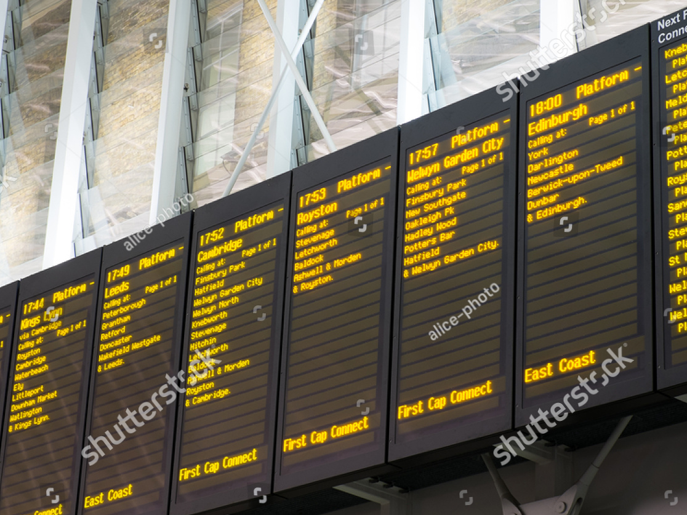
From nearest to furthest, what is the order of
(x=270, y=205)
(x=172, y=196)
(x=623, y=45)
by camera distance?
(x=623, y=45) → (x=270, y=205) → (x=172, y=196)

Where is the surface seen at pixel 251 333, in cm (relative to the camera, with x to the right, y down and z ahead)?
(-56, 46, 832)

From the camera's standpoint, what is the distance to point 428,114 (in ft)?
26.2

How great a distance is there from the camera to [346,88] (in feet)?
33.2

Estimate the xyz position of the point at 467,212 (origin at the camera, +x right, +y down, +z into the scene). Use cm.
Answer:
(69, -25, 752)

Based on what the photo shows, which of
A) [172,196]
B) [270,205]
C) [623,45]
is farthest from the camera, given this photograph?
[172,196]

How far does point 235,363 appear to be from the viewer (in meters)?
8.31

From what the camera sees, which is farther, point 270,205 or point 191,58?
point 191,58

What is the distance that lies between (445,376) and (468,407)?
26 centimetres

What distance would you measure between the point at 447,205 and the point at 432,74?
2251mm

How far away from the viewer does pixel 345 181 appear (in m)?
8.26

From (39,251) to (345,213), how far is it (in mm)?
4778

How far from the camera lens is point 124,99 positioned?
12.0 m

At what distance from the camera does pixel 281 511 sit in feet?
27.5

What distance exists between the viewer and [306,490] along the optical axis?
7673 mm

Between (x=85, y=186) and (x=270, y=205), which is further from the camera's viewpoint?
(x=85, y=186)

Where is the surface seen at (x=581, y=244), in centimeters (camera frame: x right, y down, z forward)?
(121, -7, 691)

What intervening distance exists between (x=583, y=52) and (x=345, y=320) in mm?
2022

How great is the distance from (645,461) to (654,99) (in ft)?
6.33

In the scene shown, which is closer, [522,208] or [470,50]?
[522,208]

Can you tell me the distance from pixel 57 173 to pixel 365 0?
3.22 m

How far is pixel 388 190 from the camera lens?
7982 mm

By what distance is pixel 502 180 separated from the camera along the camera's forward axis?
7422 millimetres
